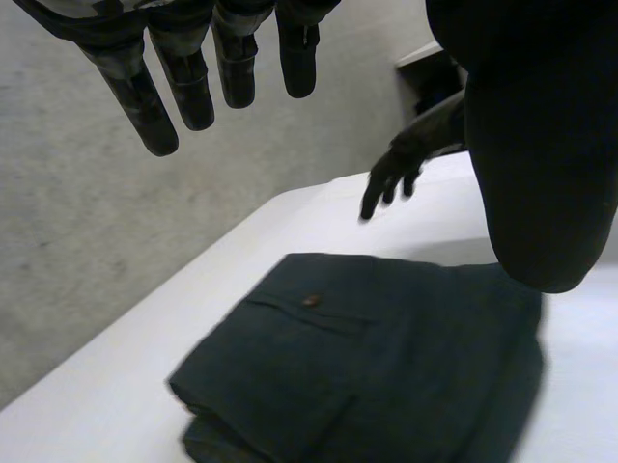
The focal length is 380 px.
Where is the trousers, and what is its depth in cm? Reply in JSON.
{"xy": [366, 376], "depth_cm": 29.6}
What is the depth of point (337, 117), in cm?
124.2
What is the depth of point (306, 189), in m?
0.91
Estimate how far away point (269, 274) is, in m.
0.53
